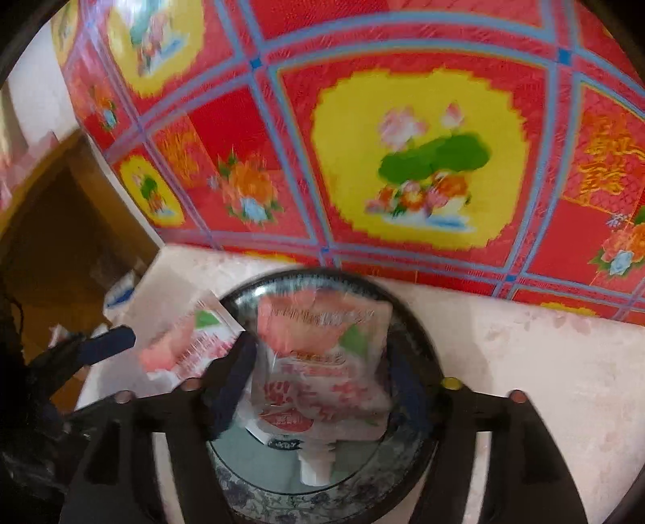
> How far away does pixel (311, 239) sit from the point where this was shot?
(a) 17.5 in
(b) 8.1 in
b
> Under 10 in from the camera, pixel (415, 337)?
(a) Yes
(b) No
a
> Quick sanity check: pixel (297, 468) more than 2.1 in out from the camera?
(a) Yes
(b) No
a
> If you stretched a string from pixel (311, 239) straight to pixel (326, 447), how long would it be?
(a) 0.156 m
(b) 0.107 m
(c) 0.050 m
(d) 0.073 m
a
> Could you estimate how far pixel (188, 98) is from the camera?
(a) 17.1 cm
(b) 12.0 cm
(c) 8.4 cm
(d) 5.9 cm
b
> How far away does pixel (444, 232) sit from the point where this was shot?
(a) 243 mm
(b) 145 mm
b
